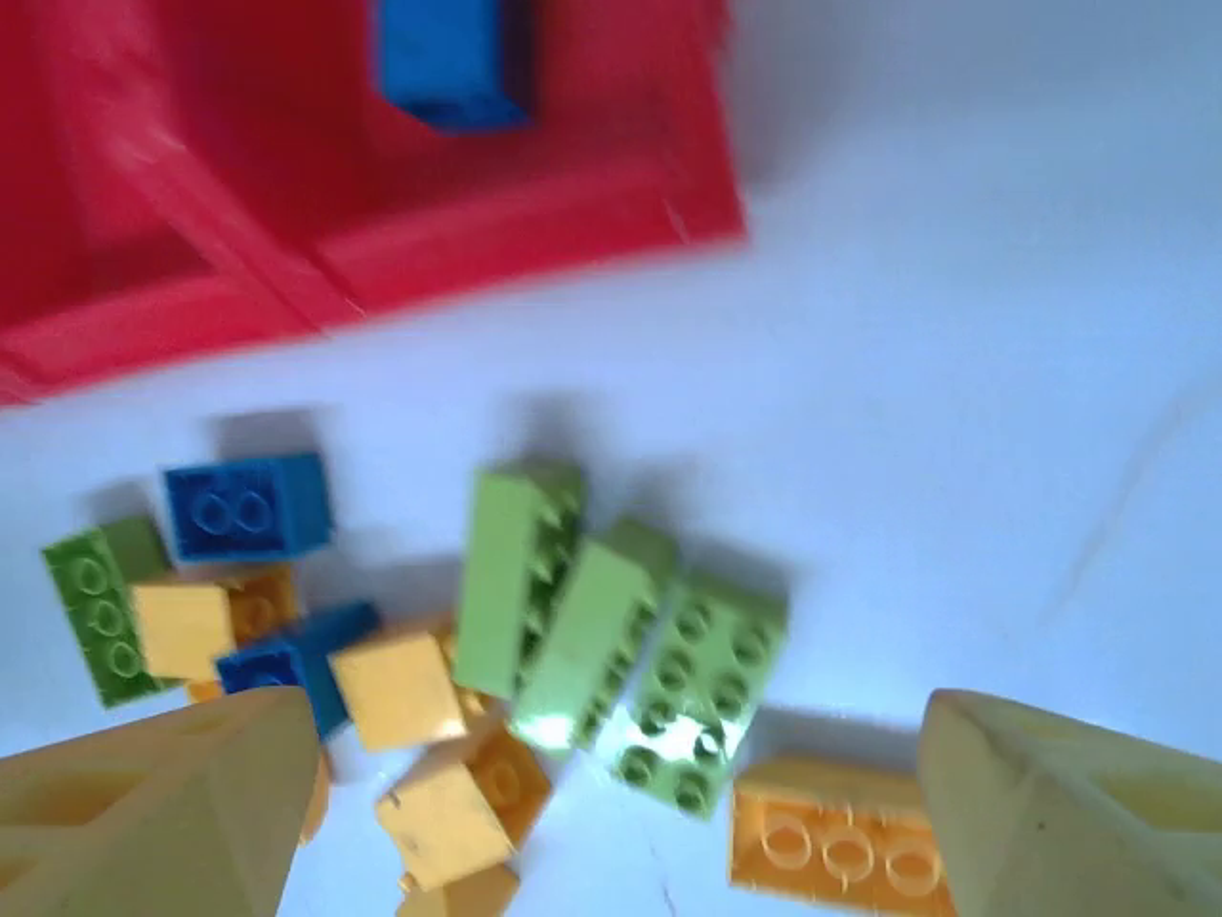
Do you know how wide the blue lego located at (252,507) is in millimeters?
32 millimeters
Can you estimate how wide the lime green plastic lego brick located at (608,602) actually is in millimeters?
24 millimeters
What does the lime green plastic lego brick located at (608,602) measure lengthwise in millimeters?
69 millimeters
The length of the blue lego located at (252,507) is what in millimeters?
51 millimeters
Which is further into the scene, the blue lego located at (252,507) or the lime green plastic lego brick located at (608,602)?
the blue lego
